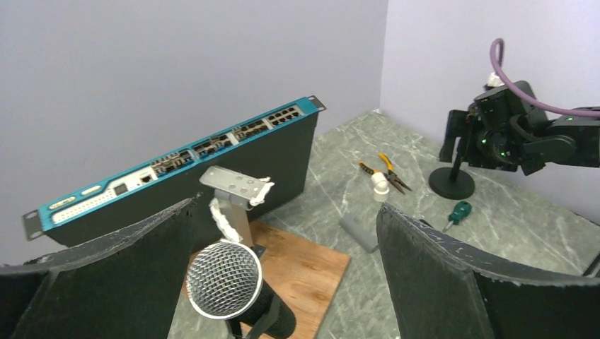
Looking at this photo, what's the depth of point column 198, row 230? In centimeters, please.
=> 61.4 cm
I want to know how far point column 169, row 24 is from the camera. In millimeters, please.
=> 579 mm
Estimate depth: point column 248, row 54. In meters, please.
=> 0.707 m
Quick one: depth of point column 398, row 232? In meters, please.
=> 0.117 m
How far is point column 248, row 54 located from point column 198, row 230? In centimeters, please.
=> 41.2 cm
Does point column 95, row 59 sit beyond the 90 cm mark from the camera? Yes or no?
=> No
